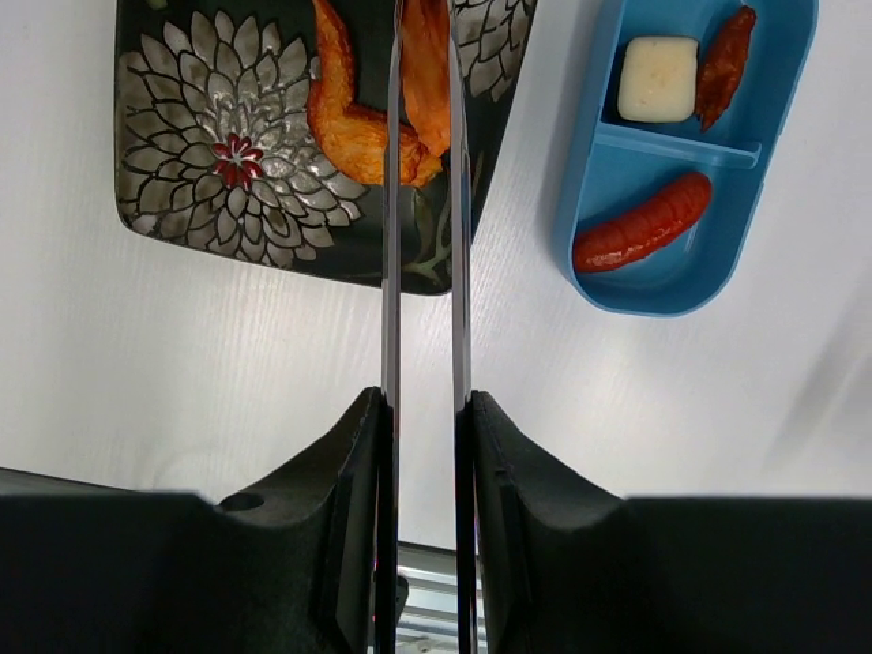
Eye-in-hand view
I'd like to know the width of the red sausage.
2.7 centimetres
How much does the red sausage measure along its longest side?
8.9 centimetres
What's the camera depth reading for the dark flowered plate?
29.1 centimetres
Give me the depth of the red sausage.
30.5 centimetres
